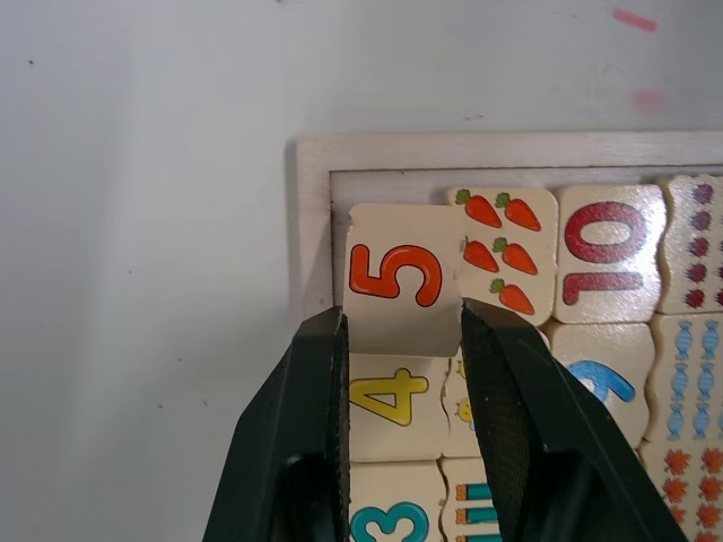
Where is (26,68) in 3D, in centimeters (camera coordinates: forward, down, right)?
(10.7, -4.9, -8.0)

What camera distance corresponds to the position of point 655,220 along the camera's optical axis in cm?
11.1

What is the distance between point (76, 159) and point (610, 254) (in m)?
0.14

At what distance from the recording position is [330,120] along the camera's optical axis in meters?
0.11

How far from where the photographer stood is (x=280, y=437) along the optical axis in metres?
0.06

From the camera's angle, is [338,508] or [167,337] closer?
[338,508]

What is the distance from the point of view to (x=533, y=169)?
0.366 feet

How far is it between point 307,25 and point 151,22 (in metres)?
0.04

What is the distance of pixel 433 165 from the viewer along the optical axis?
0.11 metres

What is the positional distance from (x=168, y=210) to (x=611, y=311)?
0.381 feet

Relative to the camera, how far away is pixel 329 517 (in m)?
0.06

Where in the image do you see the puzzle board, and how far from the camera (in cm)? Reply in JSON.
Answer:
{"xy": [315, 215], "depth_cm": 11.2}

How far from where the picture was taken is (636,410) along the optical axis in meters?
0.12

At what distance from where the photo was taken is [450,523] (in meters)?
0.12

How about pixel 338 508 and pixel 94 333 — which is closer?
pixel 338 508

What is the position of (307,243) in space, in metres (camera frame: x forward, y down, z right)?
(0.113, -0.007, -0.012)
